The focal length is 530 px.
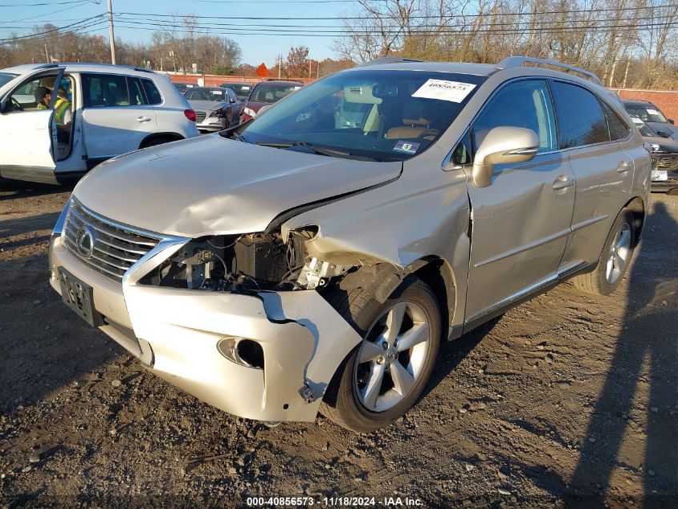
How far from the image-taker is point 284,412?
2.28 m

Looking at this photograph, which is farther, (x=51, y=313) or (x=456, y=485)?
(x=51, y=313)

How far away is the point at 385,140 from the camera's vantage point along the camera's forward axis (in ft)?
10.1

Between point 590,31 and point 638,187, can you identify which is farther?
point 590,31

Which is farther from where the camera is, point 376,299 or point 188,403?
point 188,403

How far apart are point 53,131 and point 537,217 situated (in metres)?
6.18

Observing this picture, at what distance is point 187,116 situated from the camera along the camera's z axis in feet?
28.0

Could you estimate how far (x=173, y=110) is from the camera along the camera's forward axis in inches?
330

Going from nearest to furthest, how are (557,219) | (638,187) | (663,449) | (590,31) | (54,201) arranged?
(663,449), (557,219), (638,187), (54,201), (590,31)

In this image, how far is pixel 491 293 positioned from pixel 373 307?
44.3 inches

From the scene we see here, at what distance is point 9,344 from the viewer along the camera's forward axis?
3379mm

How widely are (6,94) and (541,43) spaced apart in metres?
33.1

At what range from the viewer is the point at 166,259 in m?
2.27

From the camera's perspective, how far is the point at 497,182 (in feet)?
10.1

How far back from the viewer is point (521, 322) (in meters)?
4.27

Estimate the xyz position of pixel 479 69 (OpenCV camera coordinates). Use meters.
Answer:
(0.93, -1.22, 3.51)

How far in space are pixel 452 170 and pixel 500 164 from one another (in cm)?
35

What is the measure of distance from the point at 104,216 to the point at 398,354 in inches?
65.1

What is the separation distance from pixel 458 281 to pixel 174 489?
1731mm

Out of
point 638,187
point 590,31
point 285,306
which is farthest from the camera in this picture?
point 590,31

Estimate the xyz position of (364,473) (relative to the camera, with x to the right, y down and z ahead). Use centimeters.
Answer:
(12, 103, 251)

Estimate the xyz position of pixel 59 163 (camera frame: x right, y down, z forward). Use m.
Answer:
(-3.68, -1.19, 6.98)

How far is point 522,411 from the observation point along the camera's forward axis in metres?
3.10
